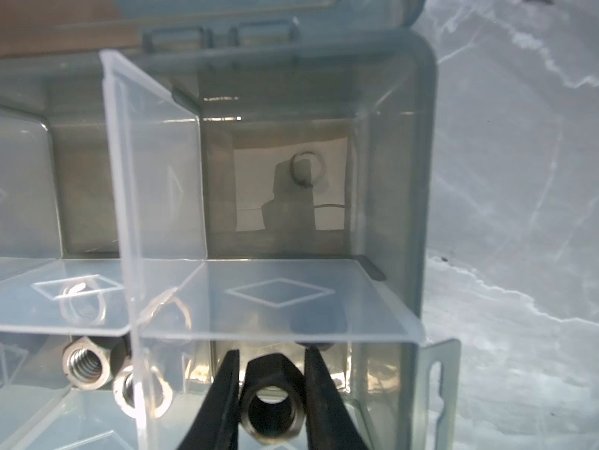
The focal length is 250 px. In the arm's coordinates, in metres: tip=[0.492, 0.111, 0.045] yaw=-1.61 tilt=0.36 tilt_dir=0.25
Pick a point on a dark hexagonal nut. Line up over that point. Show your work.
Dark hexagonal nut: at (273, 376)
Going straight down, the gripper lands at: (269, 362)
Offset right in the image ≈ 0.003 m
Offset up in the image ≈ 0.006 m, after correcting for the viewing angle (in raw pixels, the point is below the landing spot)
Image right, in the arm's axes = (cos(yaw), sin(yaw)) = (cos(-1.61), sin(-1.61)) = (-0.039, -0.999)
Image up, in the arm's axes = (-sin(yaw), cos(yaw)) = (0.999, -0.039)
Move = offset right · image right + offset up · image up = 0.003 · (-0.039, -0.999) + 0.006 · (0.999, -0.039) = (0.006, -0.003) m
New position = tip + move = (0.492, 0.111) + (0.006, -0.003) = (0.498, 0.108) m
Distance to move = √(0.006² + (-0.003)²) = 0.007 m
Lined up to begin with (within 0.02 m)? 0.007 < 0.02, so yes
